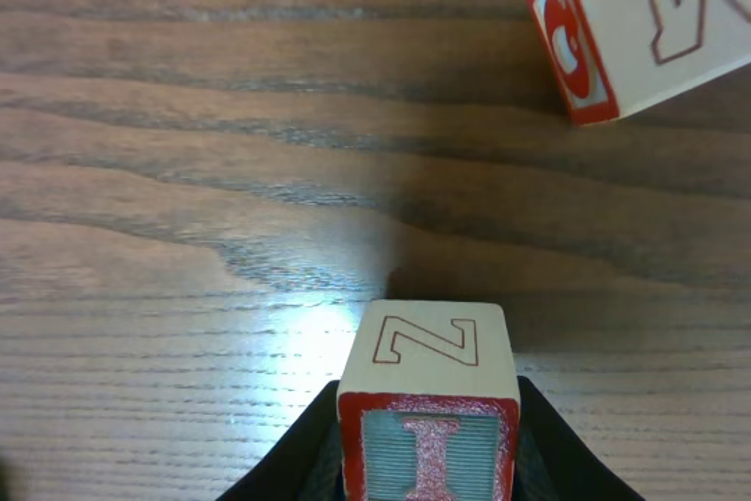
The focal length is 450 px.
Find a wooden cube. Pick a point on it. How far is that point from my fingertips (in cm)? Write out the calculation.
Where the fingertips would meet: pixel (419, 414), depth ~ 9.5 cm
Wooden cube: pixel (429, 391), depth ~ 7.5 cm
Ahead = object depth - fingertip depth = 7.5 - 9.5 = -2.0 cm
Right of the fingertips ~ 0.2 cm
Down from the fingertips ~ -1.1 cm
Distance = sqrt(ahead**2 + right**2 + down**2) = sqrt((-2.0)**2 + 0.2**2 + (-1.1)**2) = 2.3 cm
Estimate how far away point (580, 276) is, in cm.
10.4
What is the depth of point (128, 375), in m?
0.12
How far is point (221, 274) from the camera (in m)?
0.11
